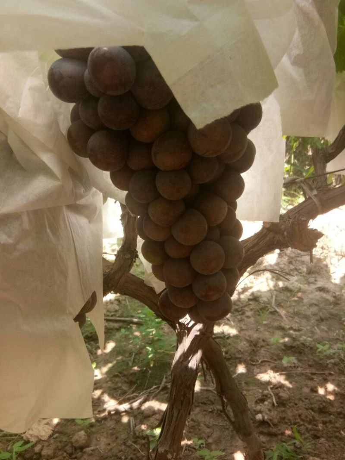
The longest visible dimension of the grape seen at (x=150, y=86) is 2.4 cm.
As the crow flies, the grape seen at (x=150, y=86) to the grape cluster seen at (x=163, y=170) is 4.6 cm.
